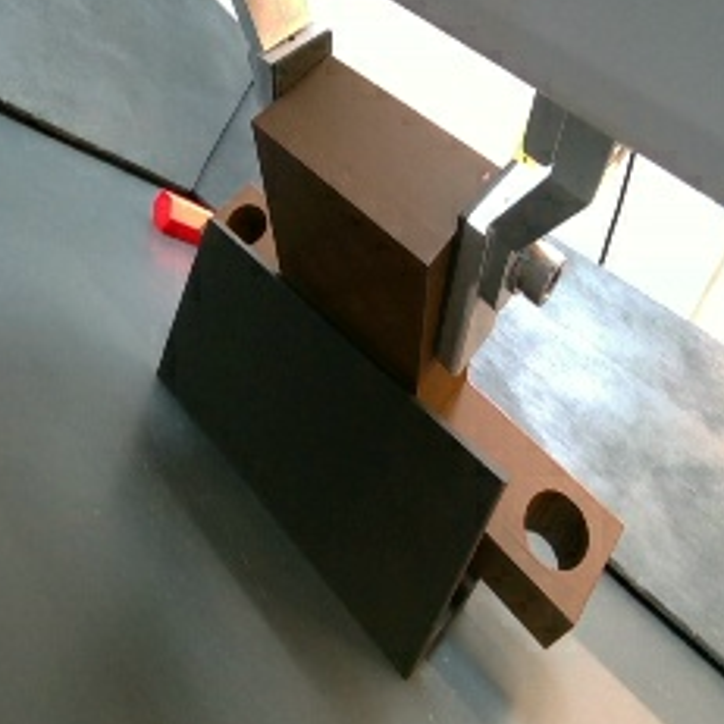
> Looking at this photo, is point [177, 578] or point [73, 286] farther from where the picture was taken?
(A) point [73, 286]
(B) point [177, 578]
A
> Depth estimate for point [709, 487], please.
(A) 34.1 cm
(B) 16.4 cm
A
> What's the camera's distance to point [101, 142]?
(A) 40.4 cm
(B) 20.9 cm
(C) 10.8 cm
A
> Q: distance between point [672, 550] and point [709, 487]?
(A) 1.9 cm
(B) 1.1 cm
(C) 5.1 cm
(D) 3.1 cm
C
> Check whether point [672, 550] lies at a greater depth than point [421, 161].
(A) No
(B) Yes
B
